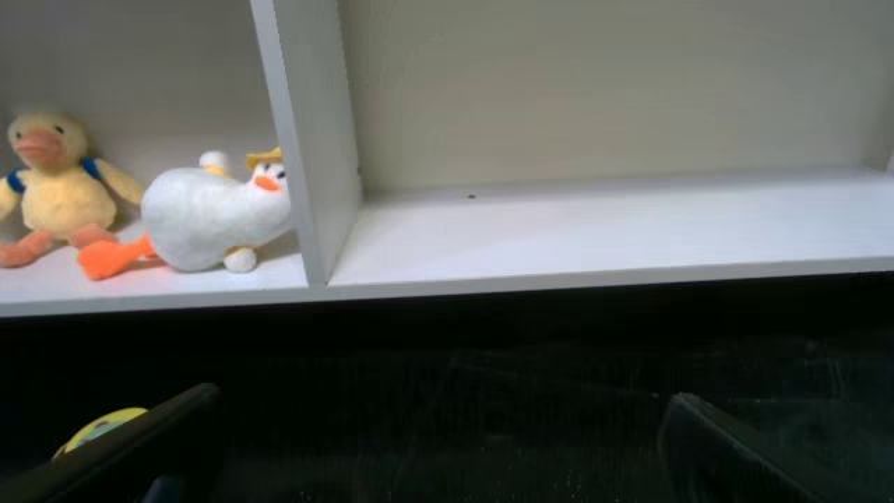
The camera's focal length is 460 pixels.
**Question:** What lateral offset do the fingertips have to make up to be aligned with the yellow duck at pixel <70, 208>? Give it in cm. A rough figure will do. Don't use digits.
**Answer:** left: thirty-two centimetres

